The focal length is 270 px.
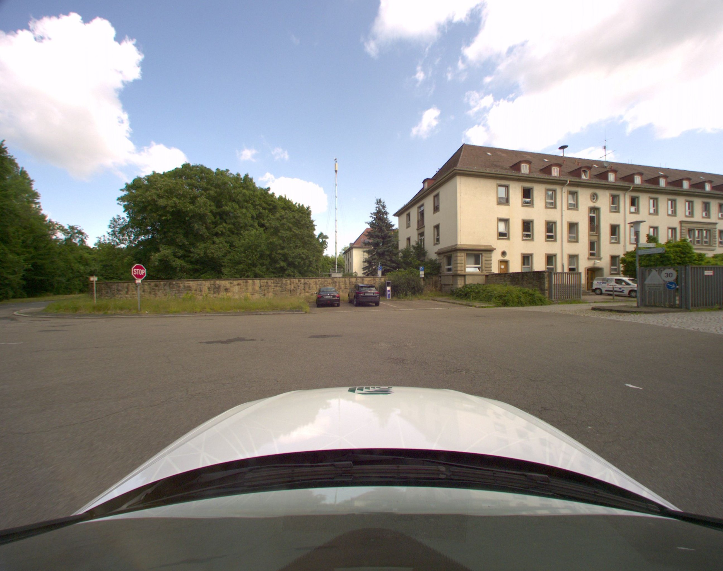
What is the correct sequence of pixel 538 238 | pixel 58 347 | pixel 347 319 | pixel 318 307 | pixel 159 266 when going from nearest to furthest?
pixel 58 347 → pixel 347 319 → pixel 318 307 → pixel 538 238 → pixel 159 266

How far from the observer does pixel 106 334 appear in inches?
341

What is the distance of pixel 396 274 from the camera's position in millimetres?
26168

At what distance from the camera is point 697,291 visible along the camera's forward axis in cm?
1323

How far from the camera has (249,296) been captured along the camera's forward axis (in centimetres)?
2170

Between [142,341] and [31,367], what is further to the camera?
[142,341]

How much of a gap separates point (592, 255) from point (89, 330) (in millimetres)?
40381

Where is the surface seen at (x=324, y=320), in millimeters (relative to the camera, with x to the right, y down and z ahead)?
(-1725, 1506, 11212)

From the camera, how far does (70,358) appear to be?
18.1 ft

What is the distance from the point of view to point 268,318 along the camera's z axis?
12.7 metres

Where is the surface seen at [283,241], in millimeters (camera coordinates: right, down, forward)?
(-12780, -6481, 41485)

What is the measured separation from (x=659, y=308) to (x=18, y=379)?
67.8ft

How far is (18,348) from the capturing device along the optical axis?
6603 mm

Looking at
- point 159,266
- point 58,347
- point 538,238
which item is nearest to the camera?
point 58,347

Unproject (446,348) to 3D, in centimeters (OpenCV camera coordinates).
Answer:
(181, 145, 613)

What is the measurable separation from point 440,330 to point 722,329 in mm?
8882

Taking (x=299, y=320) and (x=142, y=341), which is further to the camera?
(x=299, y=320)

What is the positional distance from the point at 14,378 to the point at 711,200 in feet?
192

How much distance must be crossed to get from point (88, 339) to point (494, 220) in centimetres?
2942

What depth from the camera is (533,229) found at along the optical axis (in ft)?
92.5

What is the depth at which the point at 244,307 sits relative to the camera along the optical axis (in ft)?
55.7

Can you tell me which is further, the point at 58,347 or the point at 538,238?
the point at 538,238

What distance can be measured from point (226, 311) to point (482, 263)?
22.9 m
